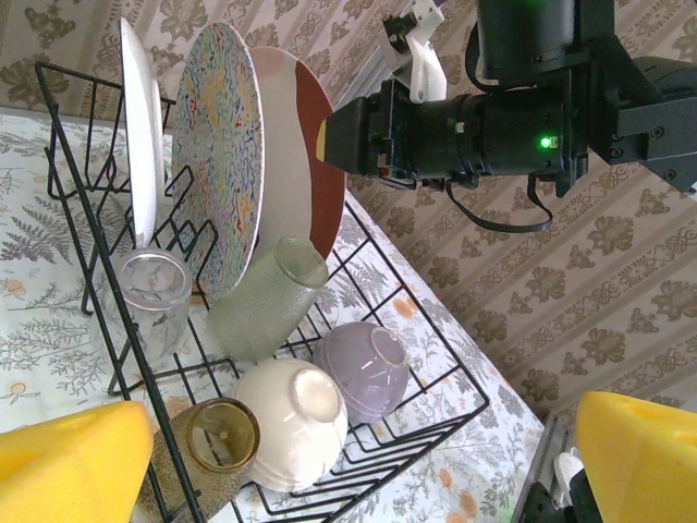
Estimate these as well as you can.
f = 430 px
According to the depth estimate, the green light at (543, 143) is twenty-six centimetres from the camera.
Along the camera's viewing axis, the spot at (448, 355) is seventy centimetres out.
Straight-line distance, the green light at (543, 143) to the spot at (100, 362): thirty-eight centimetres.
